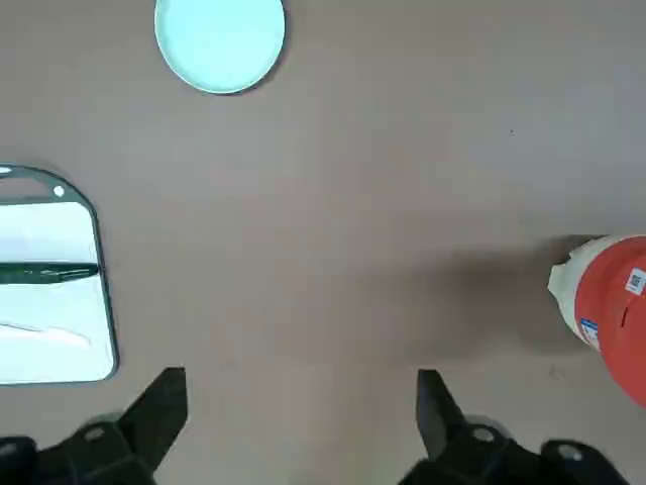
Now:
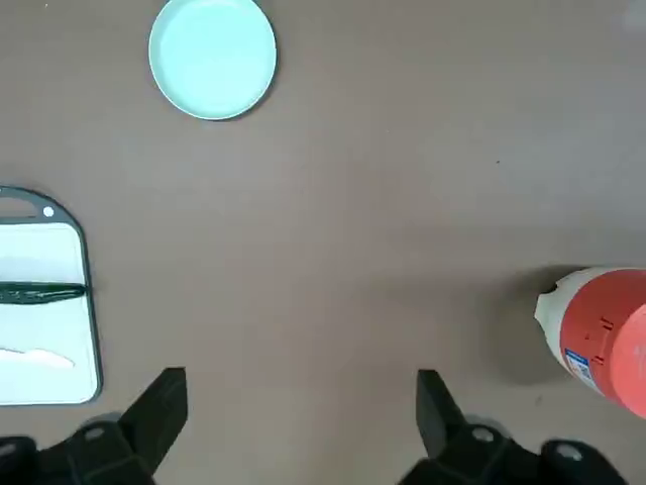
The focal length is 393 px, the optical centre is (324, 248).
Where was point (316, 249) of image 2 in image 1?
[328, 223]
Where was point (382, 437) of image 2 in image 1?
[395, 410]
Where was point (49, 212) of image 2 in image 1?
[60, 192]
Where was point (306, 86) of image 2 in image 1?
[315, 57]
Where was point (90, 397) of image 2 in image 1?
[106, 374]
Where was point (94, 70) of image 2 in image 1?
[99, 45]
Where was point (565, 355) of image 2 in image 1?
[581, 325]
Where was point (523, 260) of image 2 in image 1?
[537, 231]
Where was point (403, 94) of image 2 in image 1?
[414, 63]
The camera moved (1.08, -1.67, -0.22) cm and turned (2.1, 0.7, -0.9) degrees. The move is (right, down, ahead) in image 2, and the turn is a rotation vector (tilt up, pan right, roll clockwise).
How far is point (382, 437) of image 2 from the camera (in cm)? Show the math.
In image 1: (395, 410)
Lens distortion: small
Without the rotation = (395, 410) rotated by (-2.1, -0.7, 0.9) degrees = (388, 428)
Disparity in y = 428 − 437 = -9 px, too small to triangulate
Estimated depth ≈ 65.6 cm
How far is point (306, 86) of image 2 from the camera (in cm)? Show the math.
In image 1: (315, 57)
Lens distortion: small
Without the rotation = (315, 57) rotated by (-2.1, -0.7, 0.9) degrees = (313, 74)
Disparity in y = 74 − 86 = -12 px
Pixels from centre = 74 − 248 = -174 px
Depth = (focal length × move down − pixels from centre × move ahead) ÷ disparity = (393 × (-1.67) − (-174) × (-0.22)) ÷ (-12) = (-656.31 − 38.28) ÷ (-12) = -694.59 ÷ (-12) = 57.9 cm
